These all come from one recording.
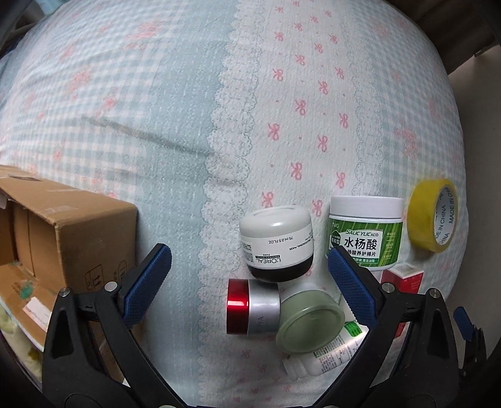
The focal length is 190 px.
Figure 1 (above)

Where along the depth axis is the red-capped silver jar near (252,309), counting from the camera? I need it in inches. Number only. 4.9
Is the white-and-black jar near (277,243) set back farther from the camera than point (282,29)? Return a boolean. false
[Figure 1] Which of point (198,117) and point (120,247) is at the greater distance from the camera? point (198,117)
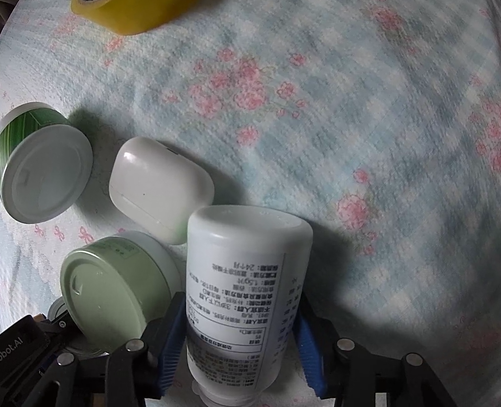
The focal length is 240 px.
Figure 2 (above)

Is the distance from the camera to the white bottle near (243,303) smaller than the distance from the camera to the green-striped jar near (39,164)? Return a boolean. true
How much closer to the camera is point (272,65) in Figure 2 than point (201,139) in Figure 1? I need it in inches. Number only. 2.3
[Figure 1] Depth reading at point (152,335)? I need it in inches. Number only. 6.2
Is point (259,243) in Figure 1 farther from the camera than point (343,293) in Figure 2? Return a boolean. true
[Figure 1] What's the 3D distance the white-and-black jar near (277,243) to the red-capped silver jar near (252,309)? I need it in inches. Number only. 2.2
